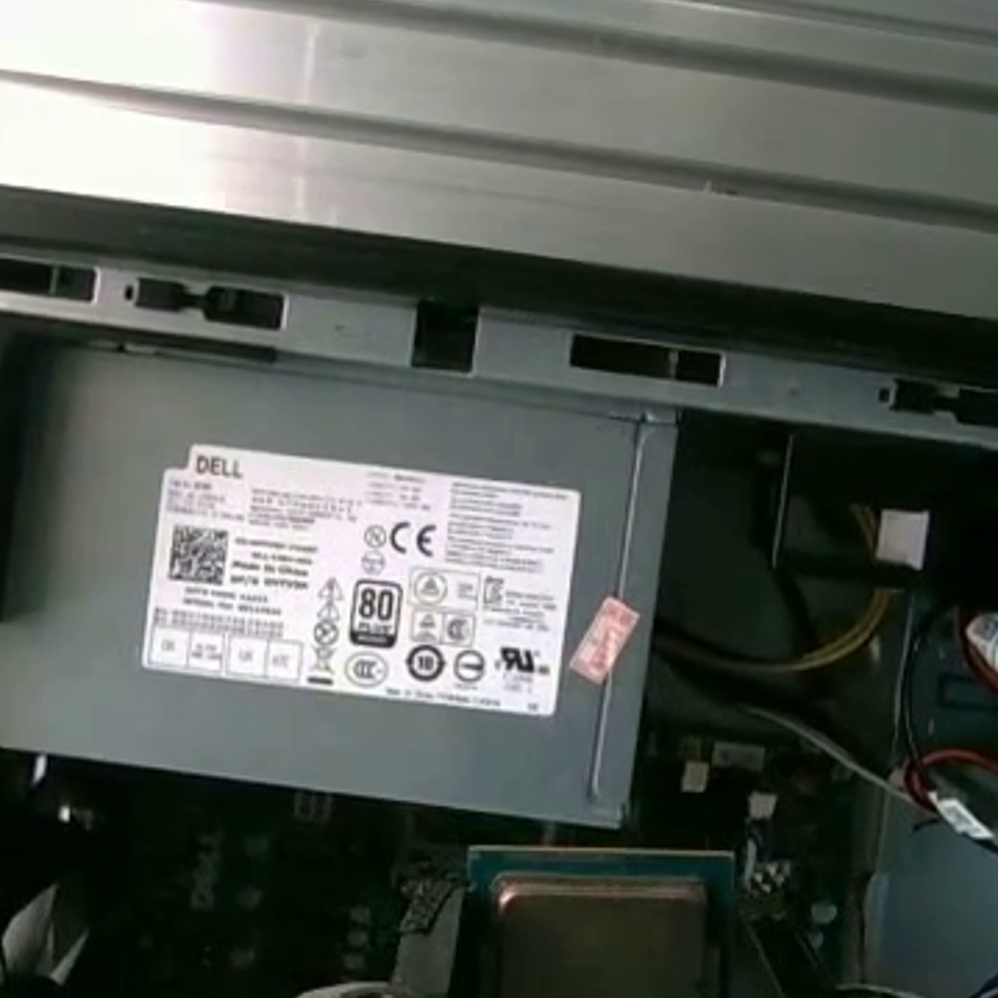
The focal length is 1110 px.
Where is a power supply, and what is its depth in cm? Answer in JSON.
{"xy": [287, 568], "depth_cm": 20.5}
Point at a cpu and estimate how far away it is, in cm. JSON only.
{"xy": [599, 982], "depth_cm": 15.4}
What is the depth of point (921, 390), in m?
0.198
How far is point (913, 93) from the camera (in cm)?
36.3
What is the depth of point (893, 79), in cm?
36.3
